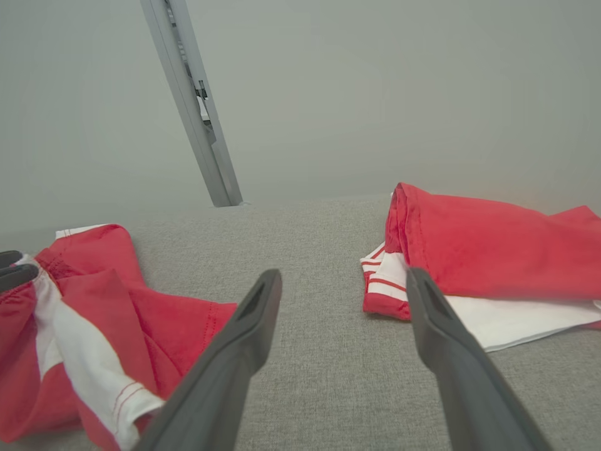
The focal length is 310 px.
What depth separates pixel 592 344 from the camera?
6.41 inches

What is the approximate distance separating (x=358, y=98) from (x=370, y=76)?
44 millimetres

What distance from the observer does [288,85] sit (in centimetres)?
58.5

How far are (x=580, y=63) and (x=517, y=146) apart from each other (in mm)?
170

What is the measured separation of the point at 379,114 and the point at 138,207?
0.590 metres

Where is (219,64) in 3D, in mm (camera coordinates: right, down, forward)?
(-149, -298, 586)

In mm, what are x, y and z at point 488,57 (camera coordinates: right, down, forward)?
(329, -297, 498)

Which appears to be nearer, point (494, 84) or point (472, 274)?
point (472, 274)

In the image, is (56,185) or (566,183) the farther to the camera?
(56,185)

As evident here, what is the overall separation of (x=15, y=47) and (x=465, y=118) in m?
0.857

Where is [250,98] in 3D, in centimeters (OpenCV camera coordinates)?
(-9.5, -24.6, 60.9)

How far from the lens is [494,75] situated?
51.0 cm

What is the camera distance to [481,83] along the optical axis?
1.713 ft

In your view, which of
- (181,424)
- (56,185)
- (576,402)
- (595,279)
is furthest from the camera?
(56,185)

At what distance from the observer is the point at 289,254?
29.3 centimetres

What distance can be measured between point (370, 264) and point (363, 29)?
1.495 ft

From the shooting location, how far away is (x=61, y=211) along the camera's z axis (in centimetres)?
80.6

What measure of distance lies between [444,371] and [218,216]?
1.179 ft

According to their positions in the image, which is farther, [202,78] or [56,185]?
[56,185]

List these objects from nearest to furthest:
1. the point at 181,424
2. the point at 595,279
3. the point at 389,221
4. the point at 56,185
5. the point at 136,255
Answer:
the point at 181,424, the point at 595,279, the point at 389,221, the point at 136,255, the point at 56,185

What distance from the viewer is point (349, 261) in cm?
26.8

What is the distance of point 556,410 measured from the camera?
14.1cm

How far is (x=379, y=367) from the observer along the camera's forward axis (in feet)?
0.593
